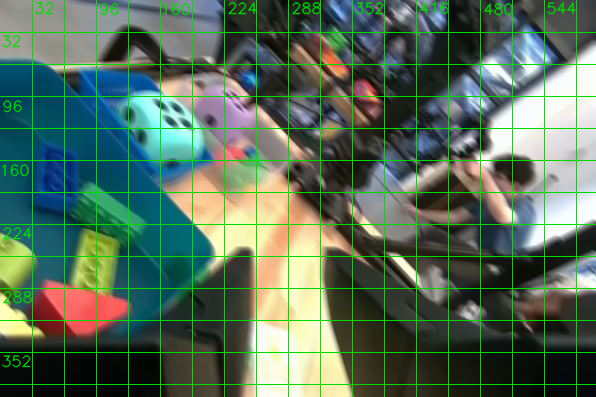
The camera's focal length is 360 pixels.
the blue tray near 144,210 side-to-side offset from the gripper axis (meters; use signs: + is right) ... -0.13
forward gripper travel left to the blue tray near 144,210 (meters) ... 0.24
